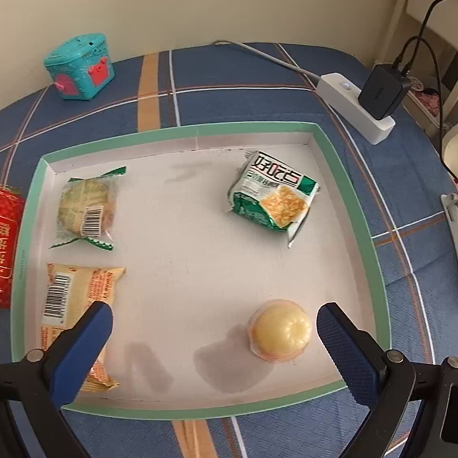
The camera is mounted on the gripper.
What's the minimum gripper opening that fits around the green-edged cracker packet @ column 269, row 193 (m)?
My estimate is 0.060 meters.
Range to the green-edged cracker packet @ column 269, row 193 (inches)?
Roughly 7.1 inches.
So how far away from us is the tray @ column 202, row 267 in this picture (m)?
0.189 meters from the camera.
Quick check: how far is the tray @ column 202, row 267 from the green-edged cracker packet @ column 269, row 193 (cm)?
The distance is about 7.6 centimeters.
